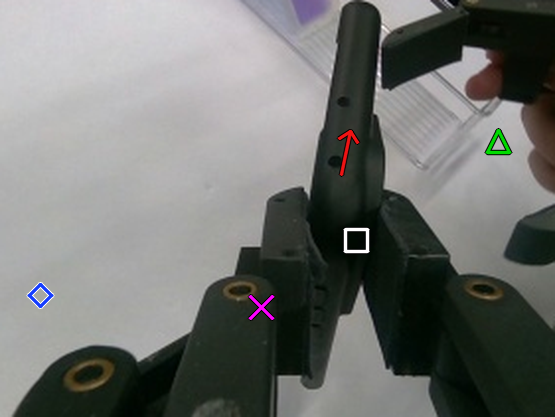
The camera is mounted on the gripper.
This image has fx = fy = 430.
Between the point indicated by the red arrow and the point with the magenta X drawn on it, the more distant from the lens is the point indicated by the red arrow.
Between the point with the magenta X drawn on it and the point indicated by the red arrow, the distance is 48 millimetres.
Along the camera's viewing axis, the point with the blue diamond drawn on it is 218 millimetres out.
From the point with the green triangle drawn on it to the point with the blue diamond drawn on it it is 406 millimetres.
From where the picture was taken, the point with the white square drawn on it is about 93 millimetres away.
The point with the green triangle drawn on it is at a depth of 415 millimetres.
